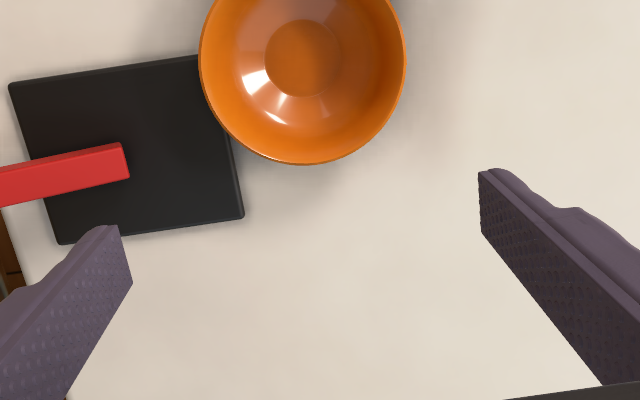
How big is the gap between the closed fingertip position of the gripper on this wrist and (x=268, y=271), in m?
0.24

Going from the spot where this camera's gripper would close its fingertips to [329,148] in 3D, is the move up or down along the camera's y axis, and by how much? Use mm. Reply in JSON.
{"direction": "up", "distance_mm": 43}

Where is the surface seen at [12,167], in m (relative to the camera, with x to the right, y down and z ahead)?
(-0.193, -0.020, 0.360)

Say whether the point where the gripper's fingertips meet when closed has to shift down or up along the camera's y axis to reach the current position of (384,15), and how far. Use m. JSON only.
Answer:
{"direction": "up", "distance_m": 0.120}

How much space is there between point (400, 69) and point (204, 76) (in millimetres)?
117

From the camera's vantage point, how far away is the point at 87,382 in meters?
0.47

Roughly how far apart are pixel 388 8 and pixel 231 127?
0.384ft

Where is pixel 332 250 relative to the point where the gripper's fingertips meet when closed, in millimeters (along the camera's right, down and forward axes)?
(16, 28, 228)

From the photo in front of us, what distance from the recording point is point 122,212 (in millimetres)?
412

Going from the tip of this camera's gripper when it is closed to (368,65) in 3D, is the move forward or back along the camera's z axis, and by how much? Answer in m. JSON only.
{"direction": "forward", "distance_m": 0.168}

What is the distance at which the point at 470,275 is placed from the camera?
447 mm

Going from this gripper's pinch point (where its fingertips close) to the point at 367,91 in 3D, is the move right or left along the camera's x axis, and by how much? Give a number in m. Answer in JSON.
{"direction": "right", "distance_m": 0.038}

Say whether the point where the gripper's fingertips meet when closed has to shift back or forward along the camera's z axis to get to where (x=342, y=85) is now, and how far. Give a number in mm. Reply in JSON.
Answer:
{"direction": "forward", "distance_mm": 178}

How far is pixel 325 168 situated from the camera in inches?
16.33

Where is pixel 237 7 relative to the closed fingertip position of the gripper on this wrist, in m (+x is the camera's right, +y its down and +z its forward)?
(-0.044, -0.128, 0.144)

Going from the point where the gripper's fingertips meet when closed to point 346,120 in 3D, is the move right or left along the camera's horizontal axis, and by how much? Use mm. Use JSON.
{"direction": "right", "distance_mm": 24}

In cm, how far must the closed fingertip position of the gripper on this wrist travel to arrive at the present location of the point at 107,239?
6.7

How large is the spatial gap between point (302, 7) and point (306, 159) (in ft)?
0.32

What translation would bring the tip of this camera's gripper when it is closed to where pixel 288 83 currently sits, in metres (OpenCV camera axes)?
(-0.015, -0.089, 0.179)

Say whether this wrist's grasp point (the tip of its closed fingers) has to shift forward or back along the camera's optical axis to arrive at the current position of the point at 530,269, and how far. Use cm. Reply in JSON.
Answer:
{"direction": "back", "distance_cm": 4.6}
